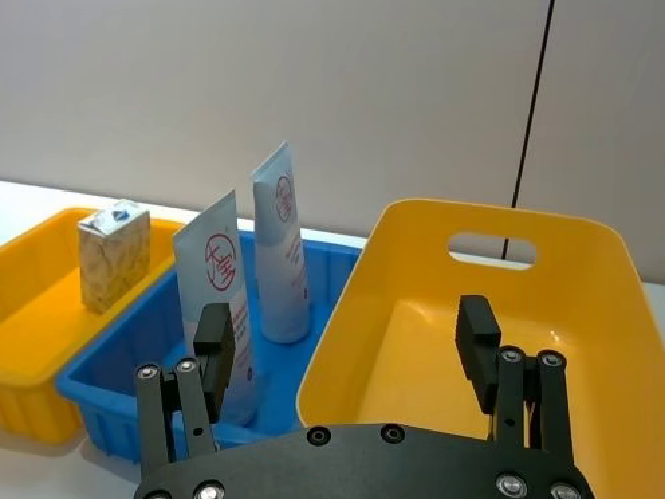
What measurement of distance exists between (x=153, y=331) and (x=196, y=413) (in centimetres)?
28.7

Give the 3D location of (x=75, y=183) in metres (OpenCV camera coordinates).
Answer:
(-0.358, -0.093, 0.726)

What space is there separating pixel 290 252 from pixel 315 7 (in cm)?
24.9

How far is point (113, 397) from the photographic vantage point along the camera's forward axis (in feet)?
1.040

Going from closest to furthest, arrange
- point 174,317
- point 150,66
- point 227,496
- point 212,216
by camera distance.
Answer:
1. point 227,496
2. point 212,216
3. point 174,317
4. point 150,66

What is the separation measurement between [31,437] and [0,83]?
1.677 ft

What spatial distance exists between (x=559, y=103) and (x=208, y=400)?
1.454 ft

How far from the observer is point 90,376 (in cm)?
34.7

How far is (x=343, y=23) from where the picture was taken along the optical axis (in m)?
0.499

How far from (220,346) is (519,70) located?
1.367ft

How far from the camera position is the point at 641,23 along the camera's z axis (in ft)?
1.400

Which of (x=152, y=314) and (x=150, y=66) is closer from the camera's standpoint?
(x=152, y=314)

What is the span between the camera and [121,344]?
14.72 inches

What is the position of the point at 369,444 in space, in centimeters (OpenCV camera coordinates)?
(0.8, 4.4, 11.9)

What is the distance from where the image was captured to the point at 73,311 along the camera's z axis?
0.497m

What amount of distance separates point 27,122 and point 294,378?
54.3cm

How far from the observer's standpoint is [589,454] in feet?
1.137

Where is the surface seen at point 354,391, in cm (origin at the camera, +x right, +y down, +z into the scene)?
(1.6, 10.1, 37.7)

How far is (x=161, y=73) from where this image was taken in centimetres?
59.0

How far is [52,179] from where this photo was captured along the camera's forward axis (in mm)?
737

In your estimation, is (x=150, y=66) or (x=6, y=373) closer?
(x=6, y=373)

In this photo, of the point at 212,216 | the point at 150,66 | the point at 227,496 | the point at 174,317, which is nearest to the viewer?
the point at 227,496
